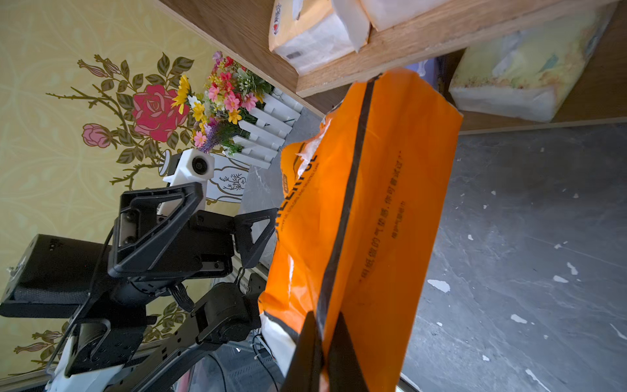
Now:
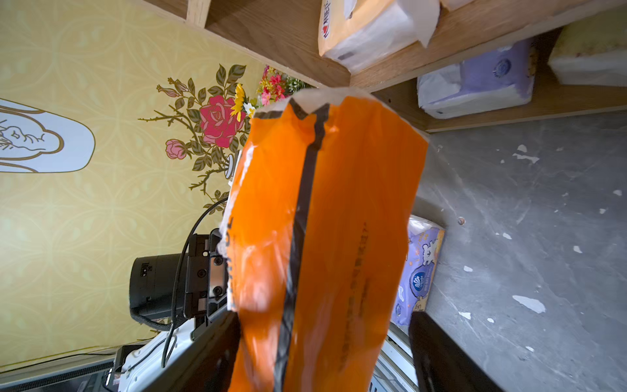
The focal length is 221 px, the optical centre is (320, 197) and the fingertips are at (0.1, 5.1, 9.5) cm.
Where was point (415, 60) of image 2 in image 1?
[351, 67]
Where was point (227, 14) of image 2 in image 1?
out of view
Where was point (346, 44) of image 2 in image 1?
[294, 43]
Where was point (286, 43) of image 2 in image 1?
[237, 31]
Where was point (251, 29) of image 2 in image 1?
[202, 9]
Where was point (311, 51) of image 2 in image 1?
[262, 45]
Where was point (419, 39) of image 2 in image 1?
[355, 50]
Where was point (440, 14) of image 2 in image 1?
[369, 31]
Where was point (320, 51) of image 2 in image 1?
[270, 46]
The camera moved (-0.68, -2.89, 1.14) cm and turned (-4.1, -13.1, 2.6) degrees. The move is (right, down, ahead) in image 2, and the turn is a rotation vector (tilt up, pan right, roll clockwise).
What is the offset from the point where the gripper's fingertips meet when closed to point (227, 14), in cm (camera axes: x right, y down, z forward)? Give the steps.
Same point in image 1: out of view, so can't triangulate
Estimated depth: about 16.8 cm
Right of the camera: about -7.1 cm
Down from the camera: about -13.0 cm
Offset = (right, down, depth) - fingertips = (-7.1, -13.0, 16.8) - (0.1, 5.1, 9.5) = (-7.2, -18.1, 7.3) cm
If I closed now, would that point be between the fingertips? no
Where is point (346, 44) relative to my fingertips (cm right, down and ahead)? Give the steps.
Same point in image 1: (294, 43)
Lens distortion: small, but non-square pixels can throw off triangulation
Estimated depth: about 19.1 cm
Right of the camera: about 2.3 cm
Down from the camera: about -12.4 cm
Offset = (right, down, depth) - fingertips = (2.3, -12.4, 19.1) - (0.1, 5.1, 9.5) = (2.2, -17.5, 9.6) cm
If I closed now, would that point be between the fingertips? no
